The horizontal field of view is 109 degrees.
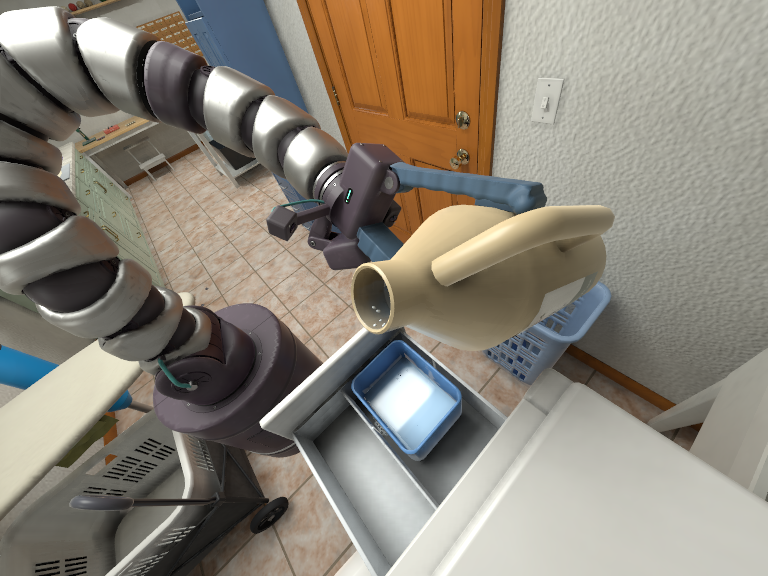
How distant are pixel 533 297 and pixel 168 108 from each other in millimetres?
445

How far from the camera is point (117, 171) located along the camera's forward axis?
14.847ft

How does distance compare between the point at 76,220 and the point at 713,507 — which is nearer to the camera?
the point at 713,507

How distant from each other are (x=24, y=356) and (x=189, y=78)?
139.5 centimetres

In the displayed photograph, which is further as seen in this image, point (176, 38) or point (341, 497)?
point (176, 38)

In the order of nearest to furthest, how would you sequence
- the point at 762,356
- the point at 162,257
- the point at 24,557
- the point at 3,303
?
the point at 762,356 → the point at 24,557 → the point at 3,303 → the point at 162,257

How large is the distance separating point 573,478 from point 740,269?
39.18 inches

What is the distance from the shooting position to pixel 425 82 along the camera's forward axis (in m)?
1.061

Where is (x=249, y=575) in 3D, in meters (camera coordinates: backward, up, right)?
(-1.203, -1.253, -0.586)

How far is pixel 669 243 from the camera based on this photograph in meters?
0.805

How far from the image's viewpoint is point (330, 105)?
1624mm

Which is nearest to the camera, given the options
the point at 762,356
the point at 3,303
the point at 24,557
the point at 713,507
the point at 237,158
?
the point at 713,507

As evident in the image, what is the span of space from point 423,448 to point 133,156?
6.101 m

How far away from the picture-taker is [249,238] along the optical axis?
2839 millimetres

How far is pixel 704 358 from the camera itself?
94.8cm

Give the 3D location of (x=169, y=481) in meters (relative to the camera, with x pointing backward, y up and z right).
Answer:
(-1.348, -0.945, -1.048)

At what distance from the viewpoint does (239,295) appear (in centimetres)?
233.7

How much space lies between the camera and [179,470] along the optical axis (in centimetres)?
137.0

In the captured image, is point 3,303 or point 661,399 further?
point 3,303

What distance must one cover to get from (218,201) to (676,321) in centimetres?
422.9

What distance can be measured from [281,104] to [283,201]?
309.5 cm

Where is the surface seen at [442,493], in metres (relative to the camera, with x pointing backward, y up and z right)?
(-0.274, -0.204, 0.058)

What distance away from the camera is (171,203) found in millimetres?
3830
